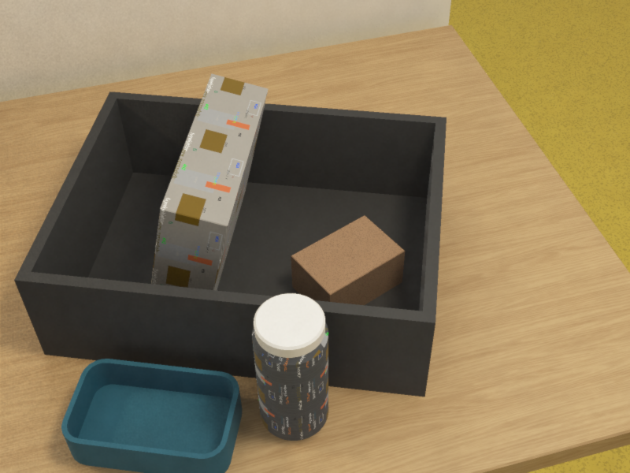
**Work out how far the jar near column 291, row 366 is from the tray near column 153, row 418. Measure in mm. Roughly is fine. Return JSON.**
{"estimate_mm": 191}

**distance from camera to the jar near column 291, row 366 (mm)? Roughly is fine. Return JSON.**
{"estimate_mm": 728}

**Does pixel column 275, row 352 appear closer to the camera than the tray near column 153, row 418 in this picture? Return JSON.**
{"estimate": true}

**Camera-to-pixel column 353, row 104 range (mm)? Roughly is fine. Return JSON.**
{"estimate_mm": 1189}

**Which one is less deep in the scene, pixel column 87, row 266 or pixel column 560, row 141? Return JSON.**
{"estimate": "pixel column 87, row 266"}

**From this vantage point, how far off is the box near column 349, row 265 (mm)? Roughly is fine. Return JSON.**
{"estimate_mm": 905}

